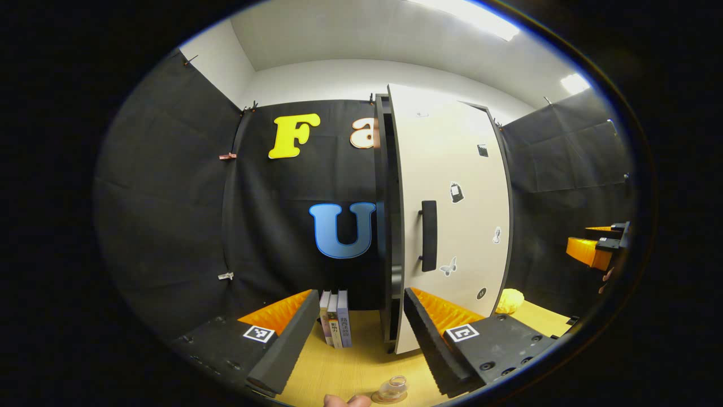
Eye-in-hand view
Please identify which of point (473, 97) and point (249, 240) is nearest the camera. Point (249, 240).
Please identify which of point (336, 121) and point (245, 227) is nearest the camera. Point (245, 227).
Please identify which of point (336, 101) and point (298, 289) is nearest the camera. Point (298, 289).
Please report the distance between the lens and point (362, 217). 88.8 cm.
